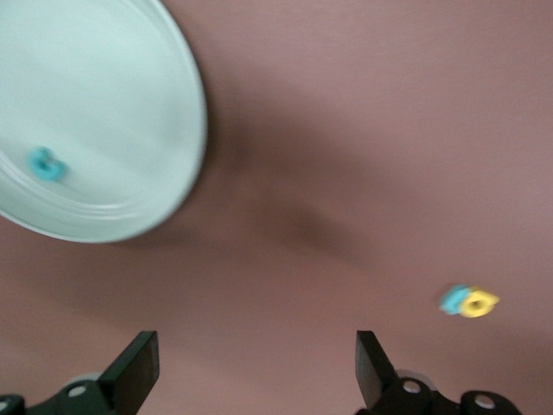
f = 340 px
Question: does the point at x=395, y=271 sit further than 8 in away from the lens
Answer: Yep.

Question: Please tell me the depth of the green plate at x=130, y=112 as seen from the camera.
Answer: Approximately 9.4 in.

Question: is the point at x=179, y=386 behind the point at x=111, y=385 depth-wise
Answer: Yep.

